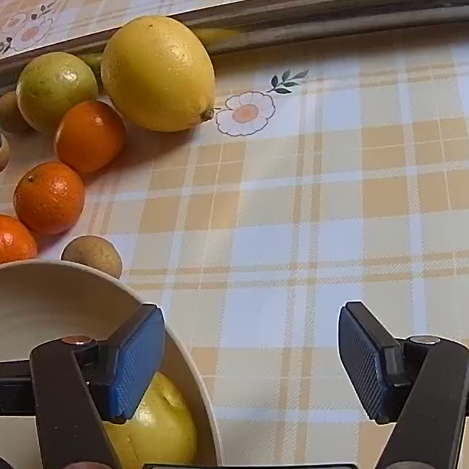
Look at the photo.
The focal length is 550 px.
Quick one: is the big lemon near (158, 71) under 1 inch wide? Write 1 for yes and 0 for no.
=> 0
